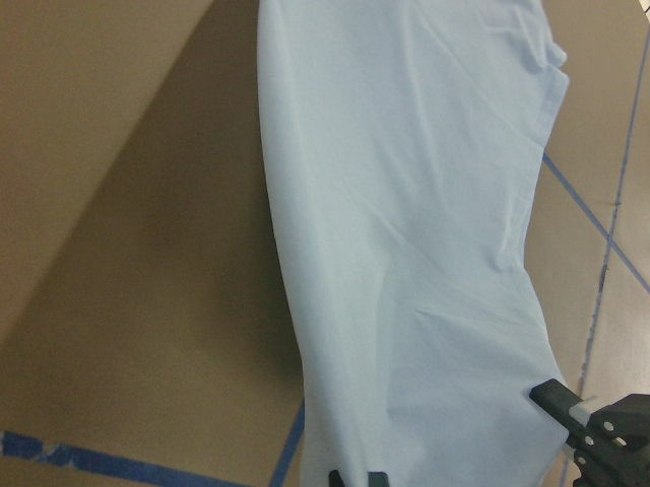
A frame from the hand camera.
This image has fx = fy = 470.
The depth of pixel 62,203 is 266 millimeters.
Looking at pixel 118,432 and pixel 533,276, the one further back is pixel 533,276.
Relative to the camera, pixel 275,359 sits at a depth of 337 millimeters.
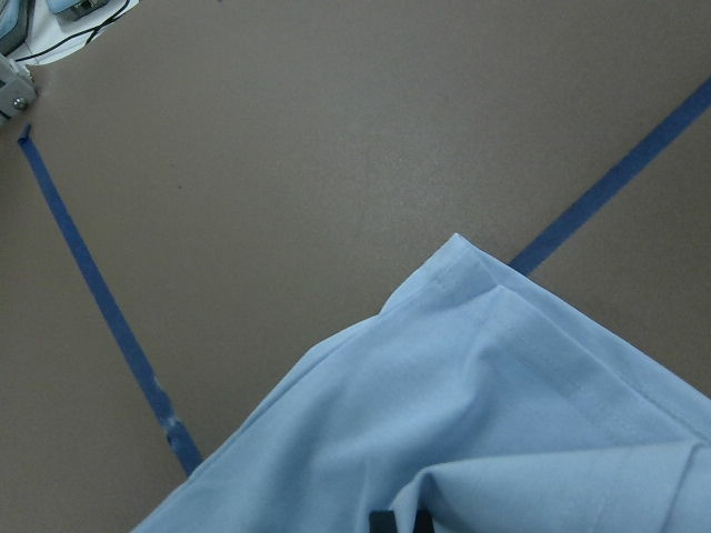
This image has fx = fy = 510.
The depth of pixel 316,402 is 205 millimeters.
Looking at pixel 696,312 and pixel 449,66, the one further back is pixel 449,66.
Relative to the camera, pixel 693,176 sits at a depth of 219 millimeters.
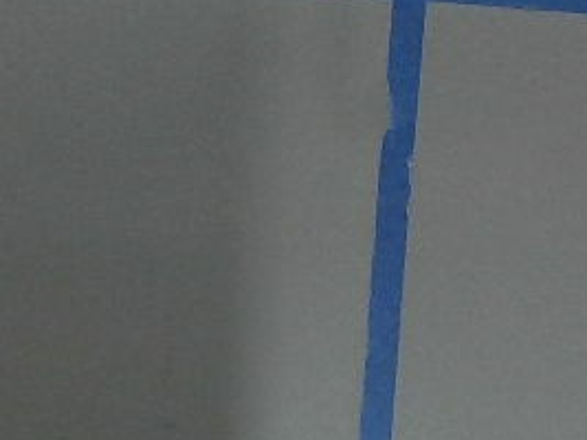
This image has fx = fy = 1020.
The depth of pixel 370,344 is 316 millimeters.
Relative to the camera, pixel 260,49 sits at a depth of 312 millimeters.
